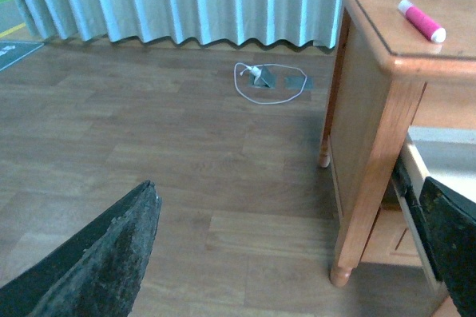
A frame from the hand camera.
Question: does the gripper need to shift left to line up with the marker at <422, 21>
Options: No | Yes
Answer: No

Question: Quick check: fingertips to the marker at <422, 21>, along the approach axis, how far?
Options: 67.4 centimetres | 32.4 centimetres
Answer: 32.4 centimetres

